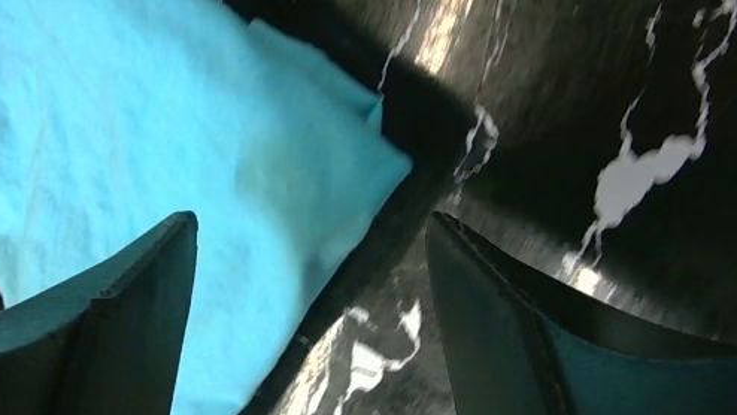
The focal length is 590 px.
Looking down the gripper's axis, the fingertips are behind the turquoise cloth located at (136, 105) by 1.7 in.
To bring the tool in line with the turquoise cloth, nudge it left.
